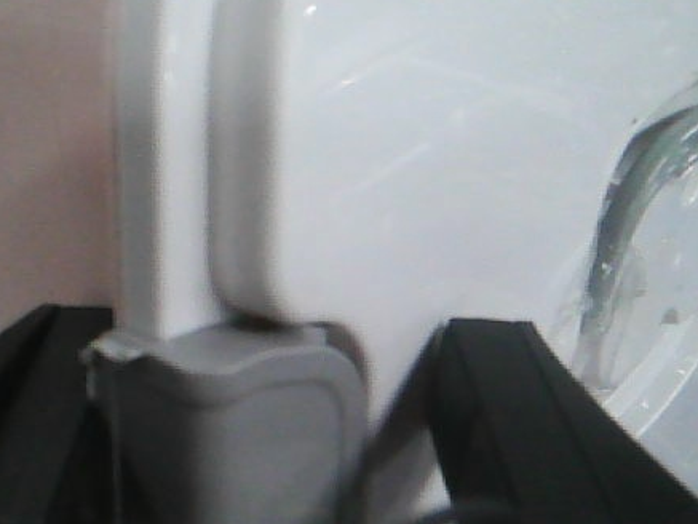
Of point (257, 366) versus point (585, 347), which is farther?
point (585, 347)

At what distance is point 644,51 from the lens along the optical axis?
0.470ft

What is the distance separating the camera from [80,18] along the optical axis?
88mm

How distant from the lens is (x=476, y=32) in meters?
0.11

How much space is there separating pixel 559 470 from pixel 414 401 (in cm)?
3.6

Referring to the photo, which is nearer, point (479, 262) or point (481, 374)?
point (481, 374)

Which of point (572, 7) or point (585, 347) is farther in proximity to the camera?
point (585, 347)

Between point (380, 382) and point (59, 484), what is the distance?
0.151 ft

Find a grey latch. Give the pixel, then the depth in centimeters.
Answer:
[235, 443], 8.7 centimeters

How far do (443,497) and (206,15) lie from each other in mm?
83

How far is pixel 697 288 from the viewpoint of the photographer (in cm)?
21.6

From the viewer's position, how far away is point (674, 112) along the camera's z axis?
0.544 feet

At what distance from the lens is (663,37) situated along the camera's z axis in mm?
147

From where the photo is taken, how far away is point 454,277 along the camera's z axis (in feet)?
0.39

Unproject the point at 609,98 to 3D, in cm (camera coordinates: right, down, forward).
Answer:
(4.4, -2.8, 14.0)

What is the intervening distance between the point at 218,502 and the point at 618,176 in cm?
10.7

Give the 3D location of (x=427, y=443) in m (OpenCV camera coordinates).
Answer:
(0.011, 0.026, 0.121)

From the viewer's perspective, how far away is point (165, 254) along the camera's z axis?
0.09 metres
